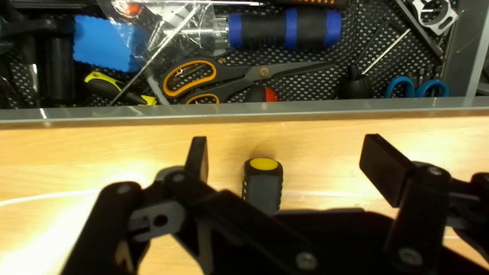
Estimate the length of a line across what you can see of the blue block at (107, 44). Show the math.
Physical size ≈ 5.4 cm
Edges: (103, 66), (112, 23)
Apparent size = sqrt((112 - 103)^2 + (66 - 23)^2) = 44 px
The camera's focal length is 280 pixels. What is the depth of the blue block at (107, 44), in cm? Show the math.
Depth = focal length * physical size / apparent size = 280 * 5.4 / 44 = 34.4 cm
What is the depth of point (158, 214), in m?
0.102
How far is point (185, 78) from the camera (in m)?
0.379
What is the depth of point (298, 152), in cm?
25.5
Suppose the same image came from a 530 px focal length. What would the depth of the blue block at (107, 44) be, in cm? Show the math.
Depth = focal length * physical size / apparent size = 530 * 5.4 / 44 = 65.0 cm
